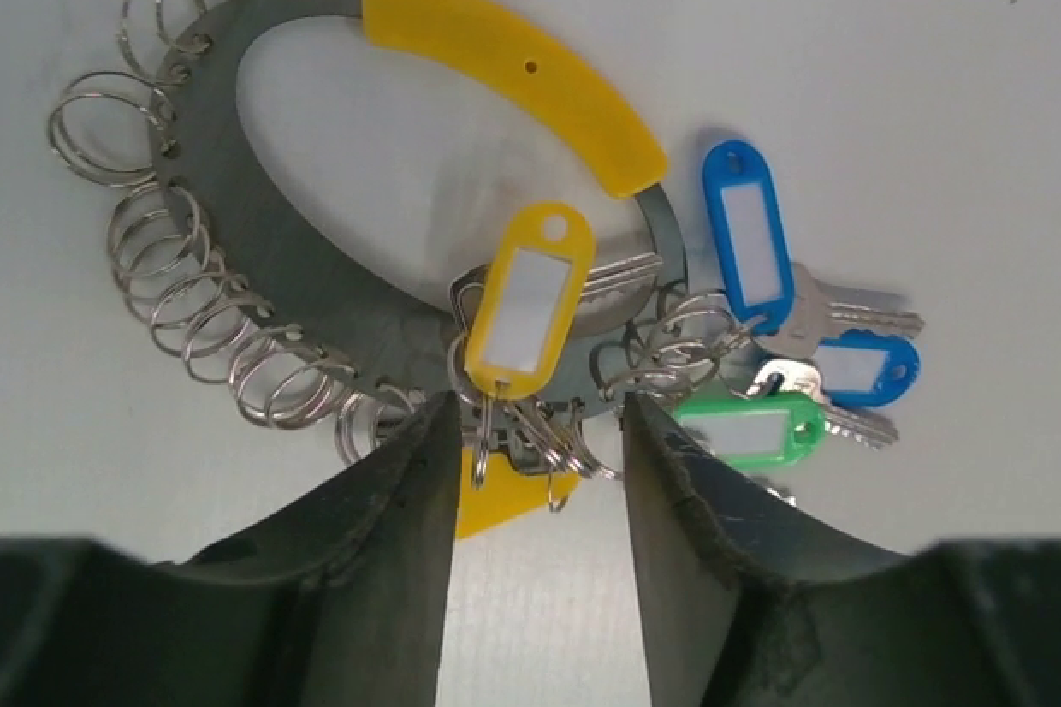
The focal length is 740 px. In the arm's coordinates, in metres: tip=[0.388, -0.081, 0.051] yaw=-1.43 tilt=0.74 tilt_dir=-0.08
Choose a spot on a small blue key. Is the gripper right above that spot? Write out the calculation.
Small blue key: at (748, 230)
Where the gripper would land: (516, 374)
Offset right in the picture ≈ 0.060 m
Offset up in the picture ≈ 0.034 m
Picture right, in the arm's axes = (cos(yaw), sin(yaw)) = (cos(-1.43), sin(-1.43)) = (0.140, -0.990)
Picture up, in the arm's axes = (-sin(yaw), cos(yaw)) = (0.990, 0.140)
Move = offset right * picture right + offset up * picture up = 0.060 * (0.140, -0.990) + 0.034 * (0.990, 0.140) = (0.042, -0.055) m
Goal = tip + move = (0.388, -0.081) + (0.042, -0.055) = (0.430, -0.136) m
Distance to move = sqrt(0.042^2 + (-0.055)^2) = 0.069 m
Lined up (within 0.02 m)? 0.069 >= 0.02, so no
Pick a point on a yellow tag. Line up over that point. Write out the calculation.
Yellow tag: at (541, 264)
Where the gripper would land: (516, 374)
Offset right in the picture ≈ 0.006 m
Offset up in the picture ≈ 0.027 m
Picture right, in the arm's axes = (cos(yaw), sin(yaw)) = (cos(-1.43), sin(-1.43)) = (0.140, -0.990)
Picture up, in the arm's axes = (-sin(yaw), cos(yaw)) = (0.990, 0.140)
Move = offset right * picture right + offset up * picture up = 0.006 * (0.140, -0.990) + 0.027 * (0.990, 0.140) = (0.028, -0.002) m
Goal = tip + move = (0.388, -0.081) + (0.028, -0.002) = (0.416, -0.083) m
Distance to move = sqrt(0.028^2 + (-0.002)^2) = 0.028 m
Lined up to begin with (within 0.02 m)? 0.028 >= 0.02, so no
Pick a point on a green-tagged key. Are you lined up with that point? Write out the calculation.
Green-tagged key: at (764, 432)
Where the gripper would land: (516, 374)
Offset right in the picture ≈ 0.071 m
Offset up in the picture ≈ -0.022 m
Picture right, in the arm's axes = (cos(yaw), sin(yaw)) = (cos(-1.43), sin(-1.43)) = (0.140, -0.990)
Picture up, in the arm's axes = (-sin(yaw), cos(yaw)) = (0.990, 0.140)
Move = offset right * picture right + offset up * picture up = 0.071 * (0.140, -0.990) + (-0.022) * (0.990, 0.140) = (-0.012, -0.073) m
Goal = tip + move = (0.388, -0.081) + (-0.012, -0.073) = (0.376, -0.154) m
Distance to move = sqrt((-0.012)^2 + (-0.073)^2) = 0.074 m
Lined up (within 0.02 m)? 0.074 >= 0.02, so no
